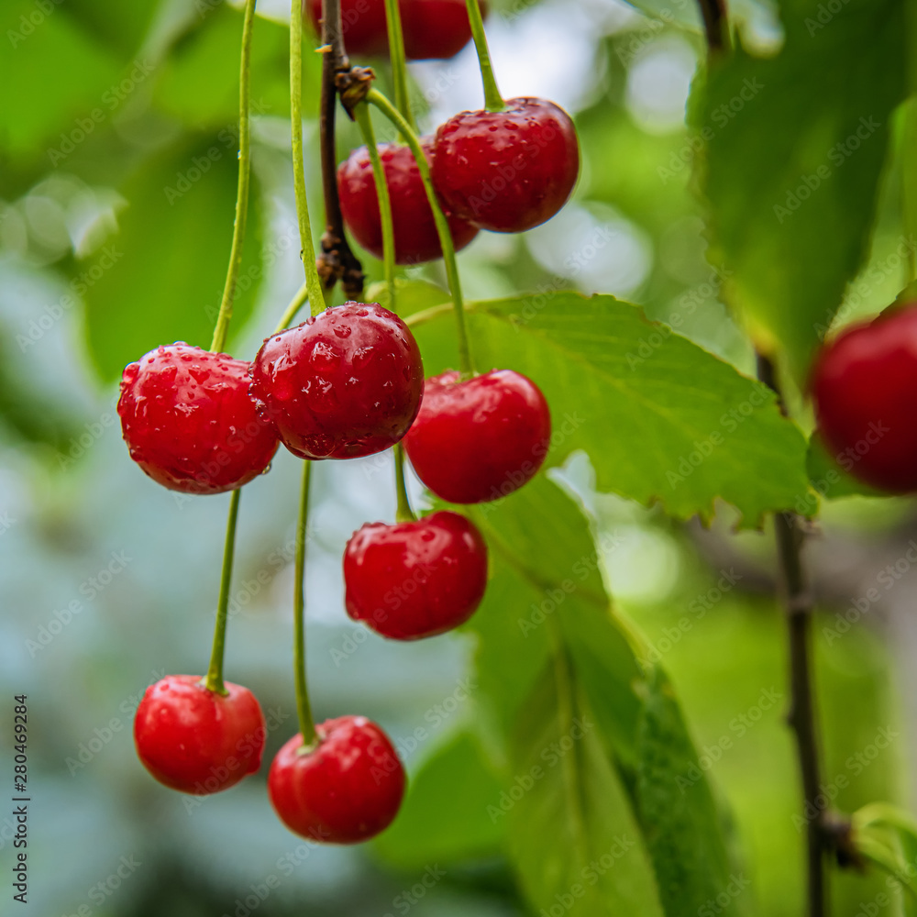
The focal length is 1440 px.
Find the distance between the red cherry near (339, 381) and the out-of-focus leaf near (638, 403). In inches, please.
2.6 in
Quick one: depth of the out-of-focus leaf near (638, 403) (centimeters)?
20.8 cm
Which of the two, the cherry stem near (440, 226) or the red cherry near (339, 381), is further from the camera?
The cherry stem
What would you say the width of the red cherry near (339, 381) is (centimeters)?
1.8 cm
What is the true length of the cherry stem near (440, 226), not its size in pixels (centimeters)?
3.9 cm
